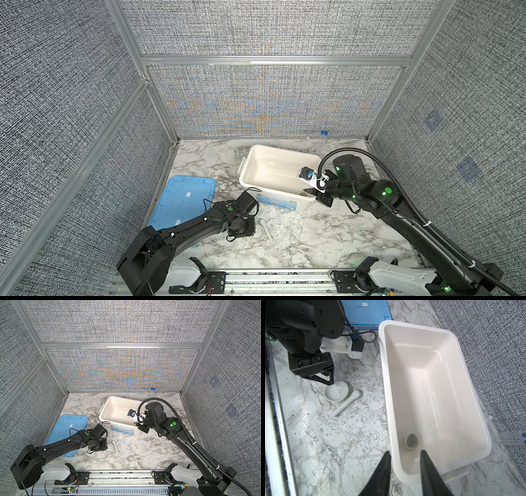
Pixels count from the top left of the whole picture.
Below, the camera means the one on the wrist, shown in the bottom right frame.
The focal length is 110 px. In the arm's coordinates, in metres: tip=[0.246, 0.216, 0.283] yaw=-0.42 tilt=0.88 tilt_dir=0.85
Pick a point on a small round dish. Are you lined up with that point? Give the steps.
Small round dish: at (412, 441)
Where the gripper would land, going straight down: (375, 444)
Gap right in the image ~ 0.108 m
Gap up in the image ~ 0.004 m
Image right, in the arm's axes = (cos(yaw), sin(yaw)) = (cos(-0.42), sin(-0.42)) = (0.913, -0.408)
Image up, in the arm's axes = (-sin(yaw), cos(yaw)) = (0.408, 0.913)
Move = gap right * image right + gap up * image up = 0.108 * (0.913, -0.408) + 0.004 * (0.408, 0.913) = (0.100, -0.040) m
Goal = tip + move = (0.246, 0.216) + (0.100, -0.040) = (0.346, 0.176) m
Distance to move = sqrt(0.100**2 + (-0.040)**2) = 0.108 m
Lined up (within 0.02 m)? 0.108 >= 0.02, so no
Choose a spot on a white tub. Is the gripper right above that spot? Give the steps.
White tub: at (423, 381)
Where the gripper would land, going straight down: (375, 444)
Gap right in the image ~ 0.177 m
Gap up in the image ~ 0.224 m
Image right, in the arm's axes = (cos(yaw), sin(yaw)) = (cos(-0.42), sin(-0.42)) = (0.913, -0.408)
Image up, in the arm's axes = (-sin(yaw), cos(yaw)) = (0.408, 0.913)
Move = gap right * image right + gap up * image up = 0.177 * (0.913, -0.408) + 0.224 * (0.408, 0.913) = (0.253, 0.132) m
Goal = tip + move = (0.246, 0.216) + (0.253, 0.132) = (0.499, 0.348) m
Distance to move = sqrt(0.253**2 + 0.132**2) = 0.285 m
Lined up (within 0.02 m)? 0.285 >= 0.02, so no
